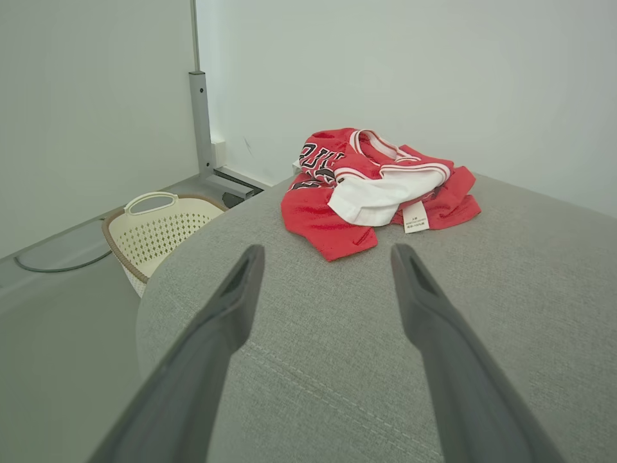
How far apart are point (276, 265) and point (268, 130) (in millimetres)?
729

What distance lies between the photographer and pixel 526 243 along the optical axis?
32.6 cm

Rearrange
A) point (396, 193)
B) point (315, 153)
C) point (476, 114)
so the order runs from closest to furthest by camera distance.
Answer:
point (396, 193) < point (315, 153) < point (476, 114)

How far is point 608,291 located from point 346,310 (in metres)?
0.249

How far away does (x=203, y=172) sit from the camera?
1049mm

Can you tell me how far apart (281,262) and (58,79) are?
668 millimetres

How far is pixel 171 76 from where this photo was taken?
85.0 cm

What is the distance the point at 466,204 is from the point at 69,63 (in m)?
0.789

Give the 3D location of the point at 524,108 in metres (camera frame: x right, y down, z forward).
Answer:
(0.425, -0.242, 0.593)

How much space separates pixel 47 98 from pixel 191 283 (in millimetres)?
605

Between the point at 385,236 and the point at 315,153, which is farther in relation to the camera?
the point at 315,153

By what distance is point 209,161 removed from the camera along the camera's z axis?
103.3 cm

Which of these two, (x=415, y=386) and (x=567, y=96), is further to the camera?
(x=567, y=96)

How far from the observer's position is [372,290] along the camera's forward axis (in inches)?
10.83

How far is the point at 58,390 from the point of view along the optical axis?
52.7 cm

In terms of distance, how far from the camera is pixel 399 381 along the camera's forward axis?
0.219 meters

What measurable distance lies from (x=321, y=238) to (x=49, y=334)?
0.644 m

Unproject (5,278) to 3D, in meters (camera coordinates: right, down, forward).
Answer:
(-0.711, 0.109, 0.732)

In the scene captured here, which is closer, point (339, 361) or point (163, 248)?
point (339, 361)

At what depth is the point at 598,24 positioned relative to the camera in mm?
493

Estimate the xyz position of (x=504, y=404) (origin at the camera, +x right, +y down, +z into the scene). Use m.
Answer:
(0.037, 0.032, 0.054)

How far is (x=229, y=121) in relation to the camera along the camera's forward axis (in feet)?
3.339

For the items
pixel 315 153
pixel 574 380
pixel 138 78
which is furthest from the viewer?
pixel 138 78
